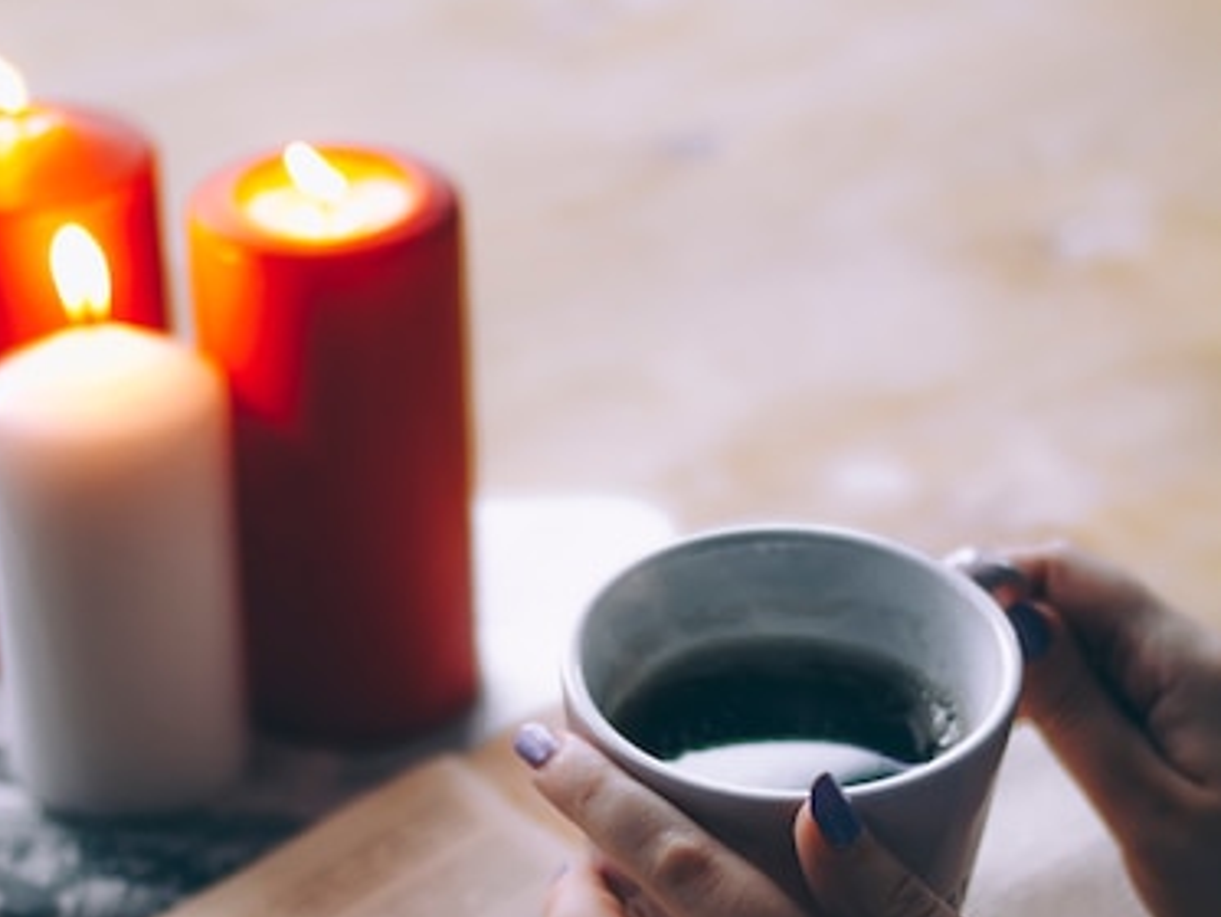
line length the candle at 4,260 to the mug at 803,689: 217 millimeters
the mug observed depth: 734 millimeters
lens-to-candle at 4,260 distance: 819 millimeters
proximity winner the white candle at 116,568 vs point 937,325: the white candle at 116,568
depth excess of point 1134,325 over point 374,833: 208 millimeters
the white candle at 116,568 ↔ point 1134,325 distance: 350 millimeters
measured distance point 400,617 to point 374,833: 60 millimeters
